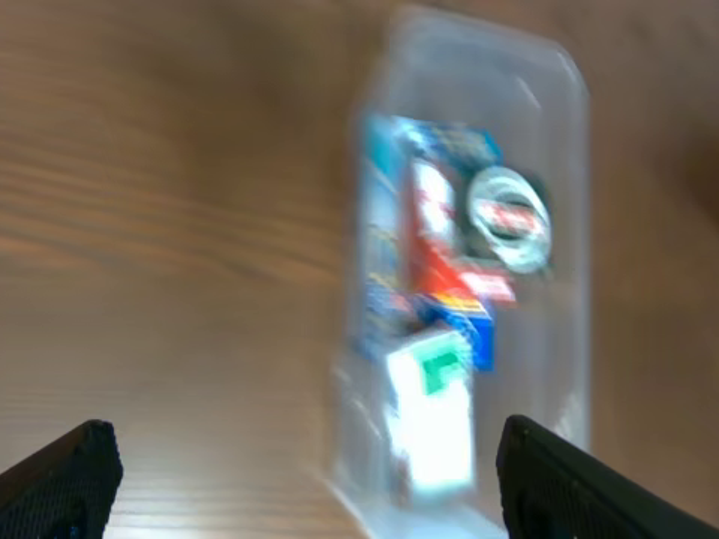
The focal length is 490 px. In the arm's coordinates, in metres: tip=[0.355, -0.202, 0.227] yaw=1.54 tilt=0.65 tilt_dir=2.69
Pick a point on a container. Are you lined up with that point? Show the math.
Container: at (471, 75)
Spot straight below the gripper: (188, 364)
Offset right in the image: about 0.159 m
Offset up in the image: about 0.182 m
Image right, in the arm's axes = (cos(yaw), sin(yaw)) = (cos(1.54), sin(1.54)) = (0.031, 1.000)
Image up, in the arm's axes = (-sin(yaw), cos(yaw)) = (-1.000, 0.031)
Move = offset right * image right + offset up * image up = 0.159 * (0.031, 1.000) + 0.182 * (-1.000, 0.031) = (-0.177, 0.165) m
New position = tip + move = (0.355, -0.202) + (-0.177, 0.165) = (0.178, -0.037) m
Length of the move = sqrt((-0.177)^2 + 0.165^2) = 0.242 m
Lined up (within 0.02 m)? 0.242 >= 0.02, so no
